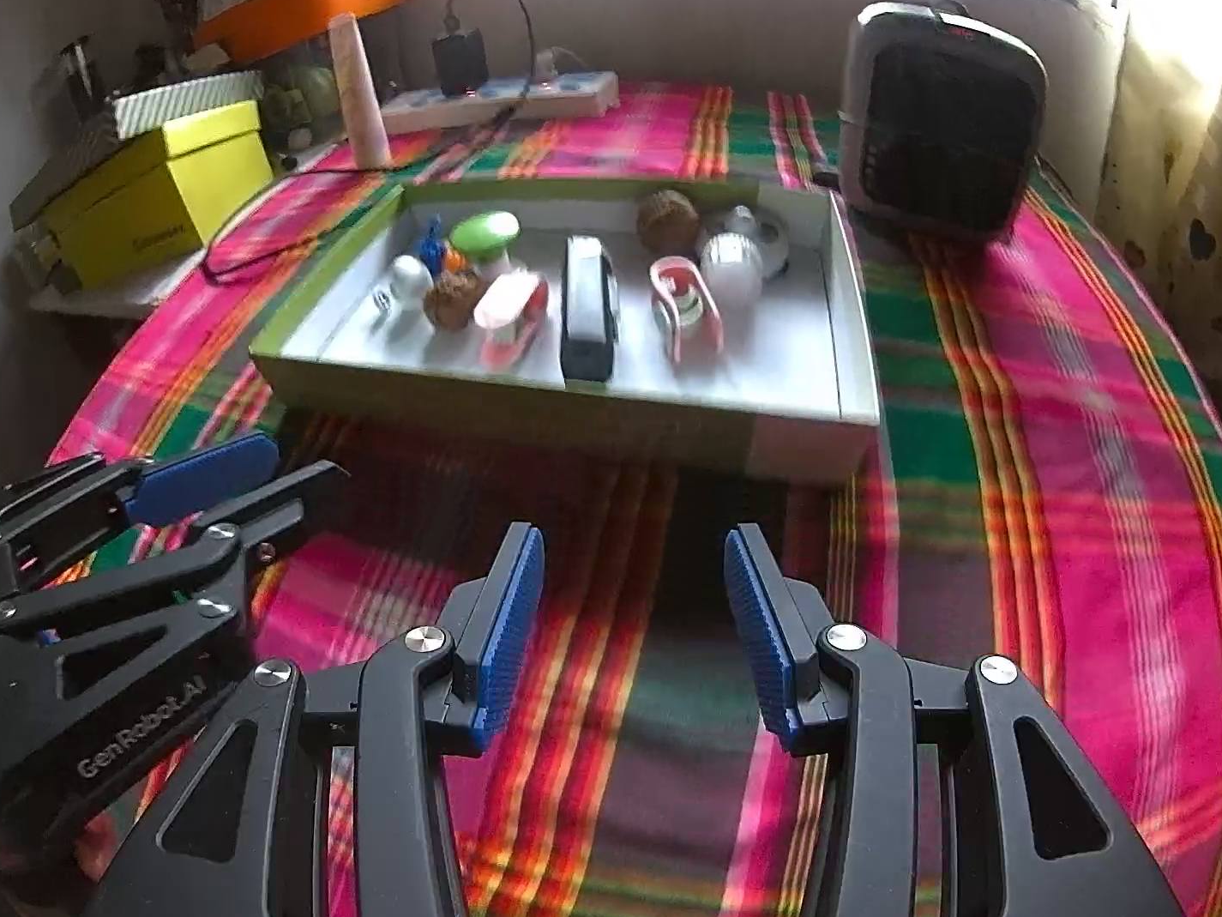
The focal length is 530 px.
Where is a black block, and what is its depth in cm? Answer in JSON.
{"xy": [588, 310], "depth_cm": 19.0}
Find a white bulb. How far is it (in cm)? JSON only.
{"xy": [732, 263], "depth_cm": 20.9}
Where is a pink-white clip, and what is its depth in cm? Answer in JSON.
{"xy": [509, 306], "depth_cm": 19.9}
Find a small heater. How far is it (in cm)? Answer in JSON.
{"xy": [942, 122], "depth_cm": 21.2}
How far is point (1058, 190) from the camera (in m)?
0.344
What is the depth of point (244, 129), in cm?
37.8
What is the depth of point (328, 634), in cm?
14.1
